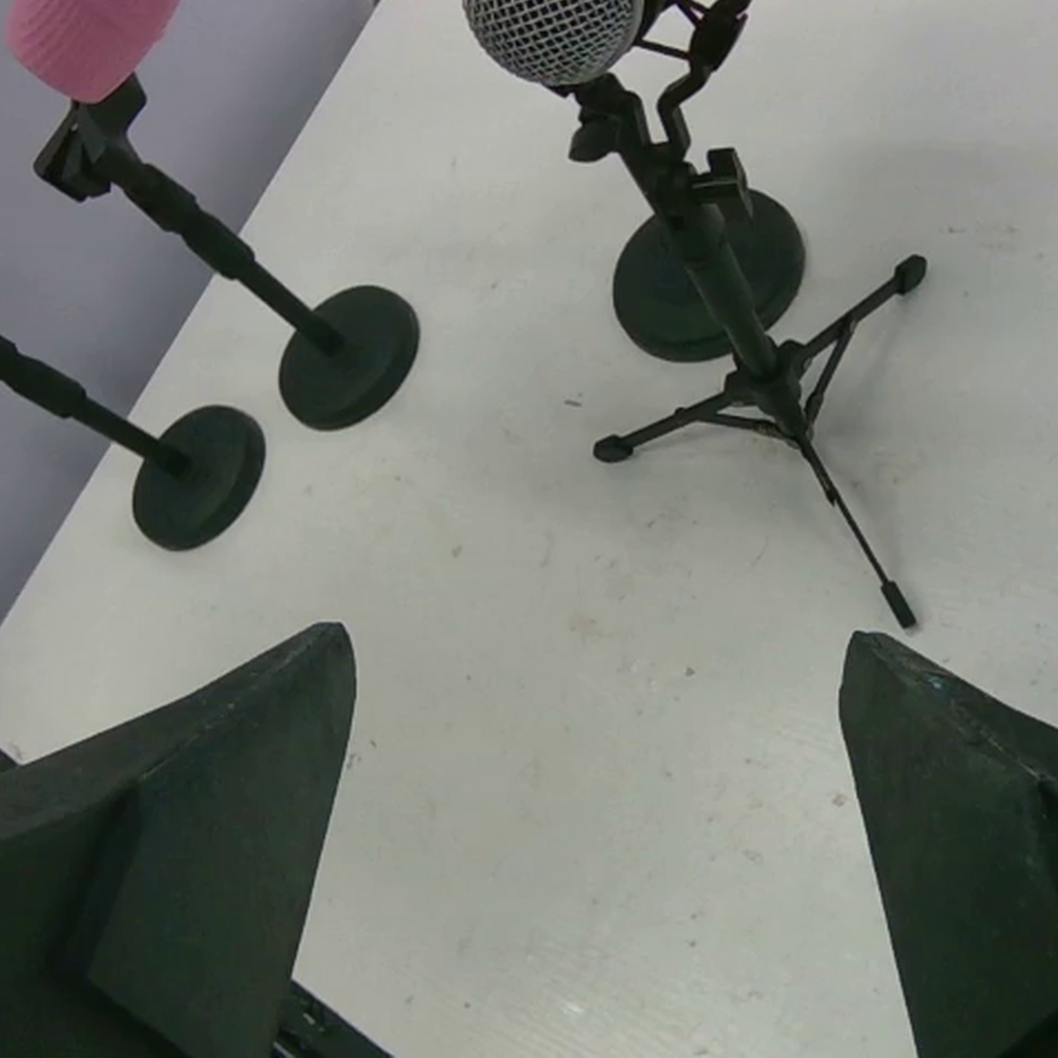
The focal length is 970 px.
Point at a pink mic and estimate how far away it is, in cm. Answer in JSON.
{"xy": [85, 60], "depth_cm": 34.1}
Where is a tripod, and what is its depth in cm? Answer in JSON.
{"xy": [696, 200], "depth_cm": 33.8}
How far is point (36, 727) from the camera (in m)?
0.656
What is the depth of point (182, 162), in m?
0.797
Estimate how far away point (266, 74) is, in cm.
83.9
